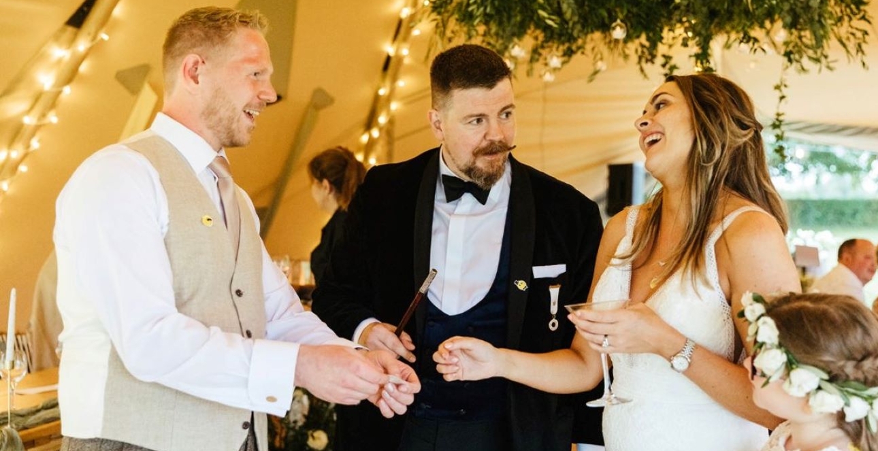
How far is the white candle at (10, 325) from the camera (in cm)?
238.0
